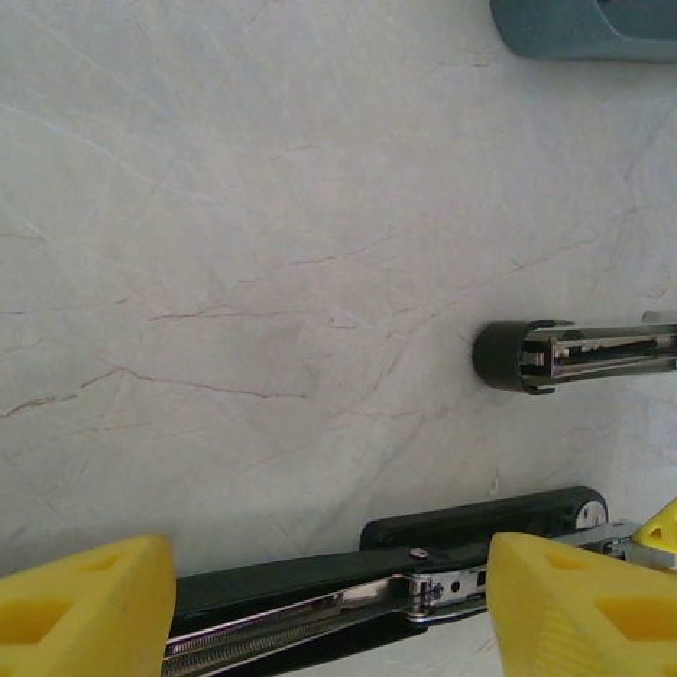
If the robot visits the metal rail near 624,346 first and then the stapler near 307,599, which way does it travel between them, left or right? left
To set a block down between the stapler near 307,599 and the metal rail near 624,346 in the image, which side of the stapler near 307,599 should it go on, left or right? right
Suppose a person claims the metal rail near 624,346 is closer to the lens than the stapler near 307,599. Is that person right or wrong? wrong
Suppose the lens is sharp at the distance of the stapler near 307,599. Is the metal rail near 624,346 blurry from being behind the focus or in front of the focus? behind the focus
